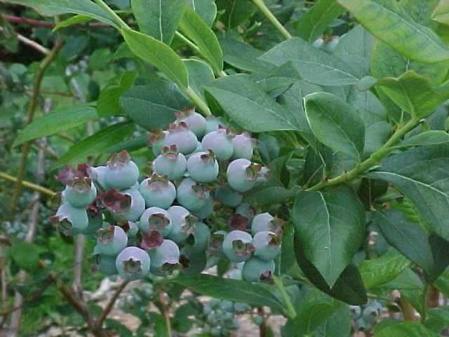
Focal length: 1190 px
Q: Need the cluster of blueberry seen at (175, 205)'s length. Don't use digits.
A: Seven centimetres
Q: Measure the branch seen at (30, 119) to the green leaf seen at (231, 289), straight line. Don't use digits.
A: Thirty-eight centimetres
